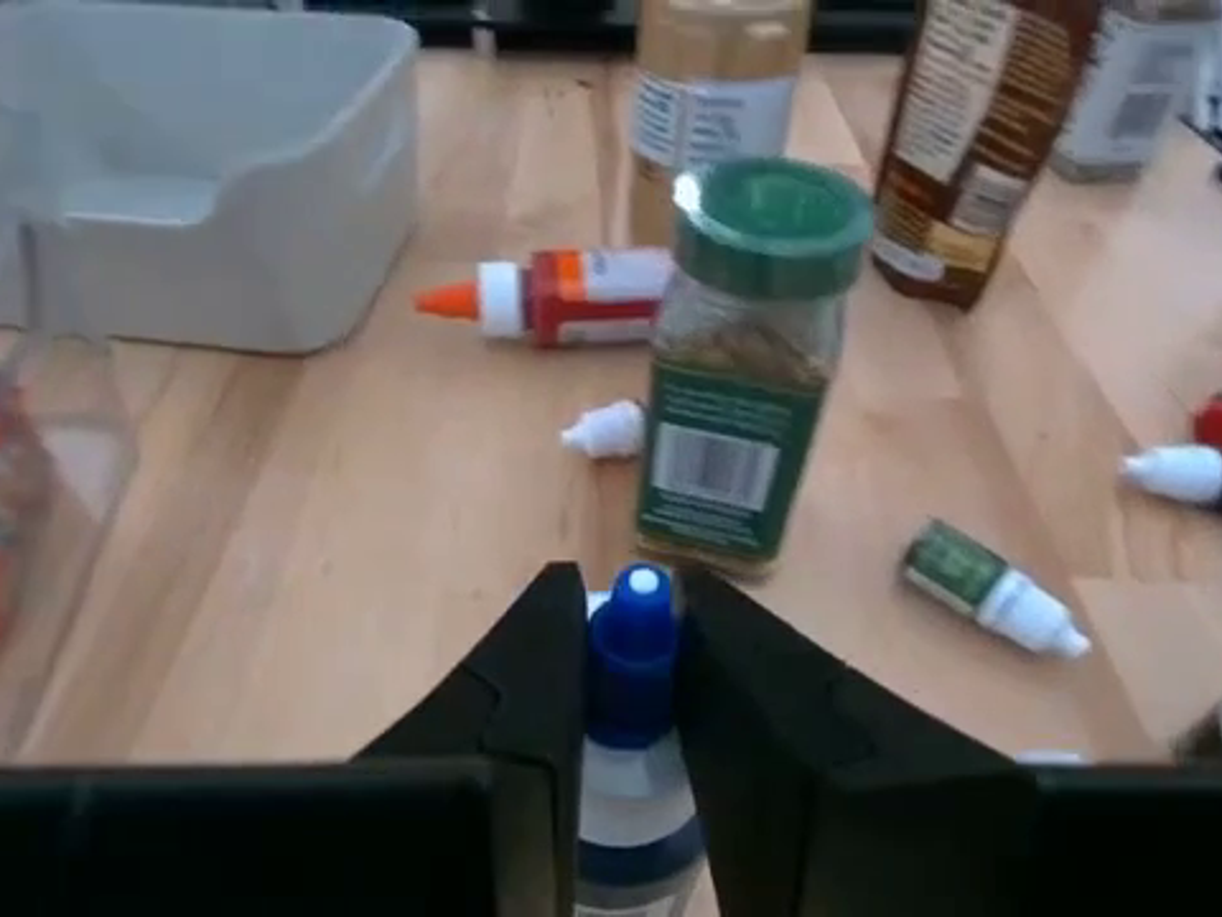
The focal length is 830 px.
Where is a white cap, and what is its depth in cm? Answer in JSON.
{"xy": [500, 271], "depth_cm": 30.2}
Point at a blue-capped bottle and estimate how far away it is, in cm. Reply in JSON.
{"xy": [640, 852], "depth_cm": 10.3}
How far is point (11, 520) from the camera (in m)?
0.232
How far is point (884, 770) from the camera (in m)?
0.057
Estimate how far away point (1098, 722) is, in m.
0.208
